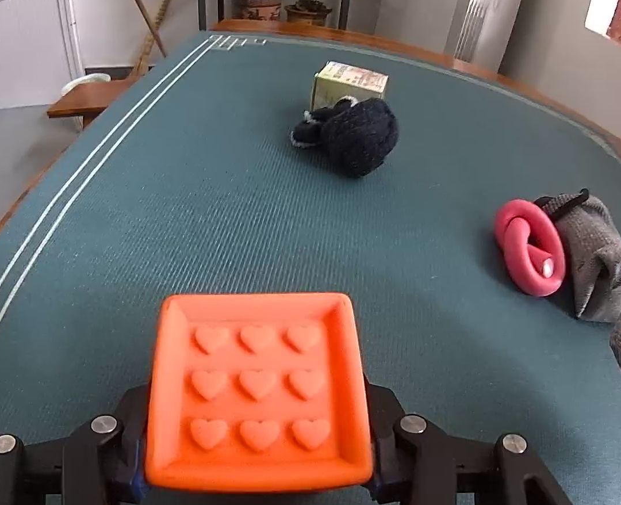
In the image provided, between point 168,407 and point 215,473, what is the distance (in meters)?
0.02

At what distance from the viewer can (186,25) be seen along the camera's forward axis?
1.44m

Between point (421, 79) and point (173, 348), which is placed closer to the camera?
point (173, 348)

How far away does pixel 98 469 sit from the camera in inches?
2.09

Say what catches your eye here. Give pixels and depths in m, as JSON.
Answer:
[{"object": "orange mould", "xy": [260, 389], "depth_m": 0.080}, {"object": "green table", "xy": [150, 228], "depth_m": 0.178}]

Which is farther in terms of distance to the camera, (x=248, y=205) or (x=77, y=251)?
(x=248, y=205)

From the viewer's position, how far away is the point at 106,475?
2.17 inches

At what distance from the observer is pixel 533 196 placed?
0.860ft

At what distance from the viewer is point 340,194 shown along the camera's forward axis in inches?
8.52

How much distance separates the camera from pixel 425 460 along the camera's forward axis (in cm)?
6.6

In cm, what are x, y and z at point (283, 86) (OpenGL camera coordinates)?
(-2.2, 16.4, -32.2)

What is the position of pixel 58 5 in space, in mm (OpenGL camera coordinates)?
(-1308, 1410, -1218)

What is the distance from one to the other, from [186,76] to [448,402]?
0.37 m

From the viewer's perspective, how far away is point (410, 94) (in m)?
0.36

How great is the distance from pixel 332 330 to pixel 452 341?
9.2 centimetres

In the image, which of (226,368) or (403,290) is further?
(403,290)

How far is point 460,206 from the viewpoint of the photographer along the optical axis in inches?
9.03

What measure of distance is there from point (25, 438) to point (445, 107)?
43.9 centimetres
